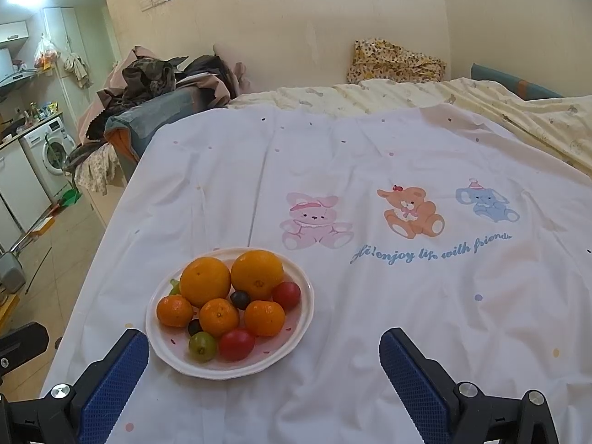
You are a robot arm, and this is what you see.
The estimated width of the green fruit at (x=202, y=346) is 3 cm.
Of the plate and the white cloth at (x=326, y=408), the one nearer the lens is the white cloth.
